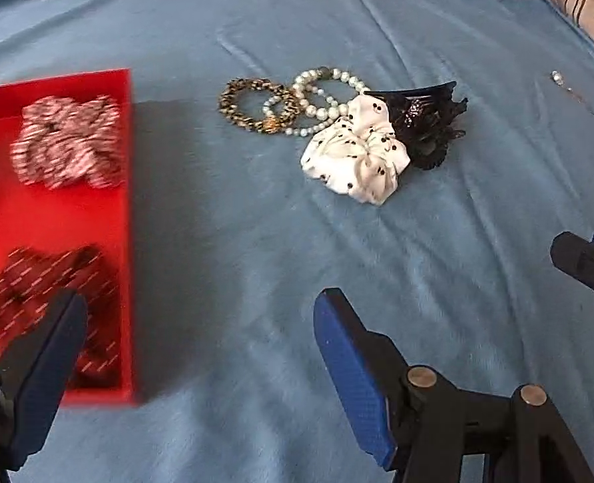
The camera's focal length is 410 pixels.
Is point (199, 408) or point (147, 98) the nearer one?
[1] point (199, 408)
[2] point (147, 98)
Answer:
1
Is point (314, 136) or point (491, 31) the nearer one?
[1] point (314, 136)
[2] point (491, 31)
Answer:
1
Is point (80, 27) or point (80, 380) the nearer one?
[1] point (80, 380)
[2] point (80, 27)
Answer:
1
